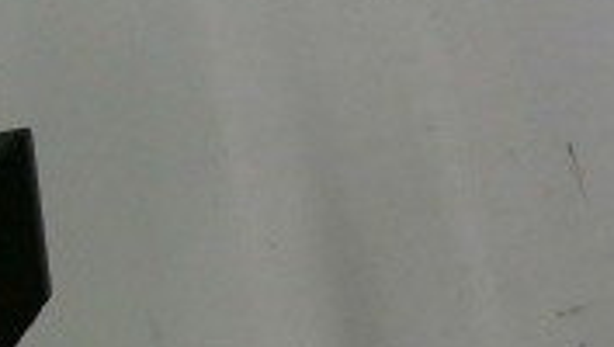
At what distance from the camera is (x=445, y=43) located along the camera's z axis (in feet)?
0.716

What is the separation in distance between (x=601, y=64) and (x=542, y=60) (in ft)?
0.056

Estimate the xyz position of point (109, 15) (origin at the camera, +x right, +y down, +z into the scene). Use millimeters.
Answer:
(-59, -48, 226)

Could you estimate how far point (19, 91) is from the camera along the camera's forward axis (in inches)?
8.82

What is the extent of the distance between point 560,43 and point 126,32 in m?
0.128

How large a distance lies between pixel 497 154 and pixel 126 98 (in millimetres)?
109

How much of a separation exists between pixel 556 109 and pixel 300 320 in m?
0.094

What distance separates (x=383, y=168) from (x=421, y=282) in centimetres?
3.3

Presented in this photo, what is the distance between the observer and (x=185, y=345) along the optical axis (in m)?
0.212

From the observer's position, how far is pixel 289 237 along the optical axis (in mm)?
214

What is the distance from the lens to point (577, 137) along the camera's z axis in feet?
0.698

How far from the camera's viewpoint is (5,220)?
84 mm

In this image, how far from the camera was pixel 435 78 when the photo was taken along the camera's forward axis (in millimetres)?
217

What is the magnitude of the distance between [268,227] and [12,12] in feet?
0.335

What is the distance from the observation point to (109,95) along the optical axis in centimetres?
22.2

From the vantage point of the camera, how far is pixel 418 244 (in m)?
0.212

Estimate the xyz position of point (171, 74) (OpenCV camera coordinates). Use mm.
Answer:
(-40, -29, 222)

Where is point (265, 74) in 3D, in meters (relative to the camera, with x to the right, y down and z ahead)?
(-0.012, -0.029, 0.220)
